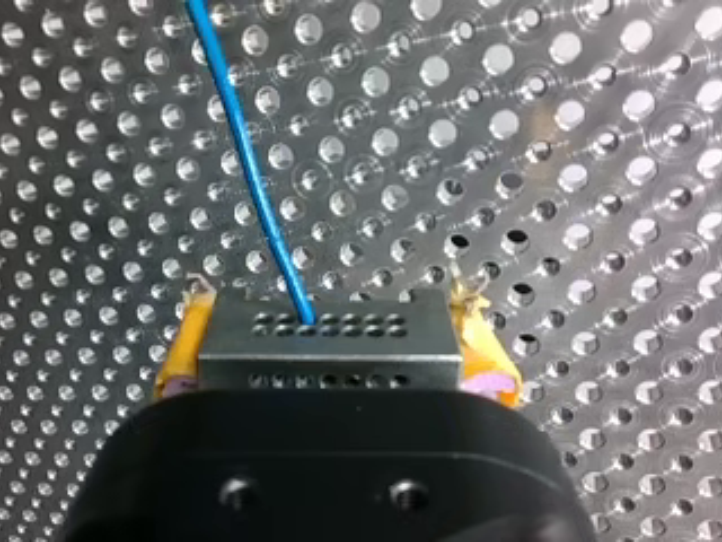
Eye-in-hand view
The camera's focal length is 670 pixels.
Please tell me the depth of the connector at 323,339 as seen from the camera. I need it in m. Roughly 0.11 m from the viewpoint.
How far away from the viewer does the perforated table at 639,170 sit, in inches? Its depth is about 9 in.
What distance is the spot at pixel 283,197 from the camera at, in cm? Maybe 26 cm.
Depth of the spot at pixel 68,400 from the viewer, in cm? 33 cm, roughly.
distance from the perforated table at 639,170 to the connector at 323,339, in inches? That's roughly 6 in.
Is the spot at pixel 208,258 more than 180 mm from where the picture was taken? yep
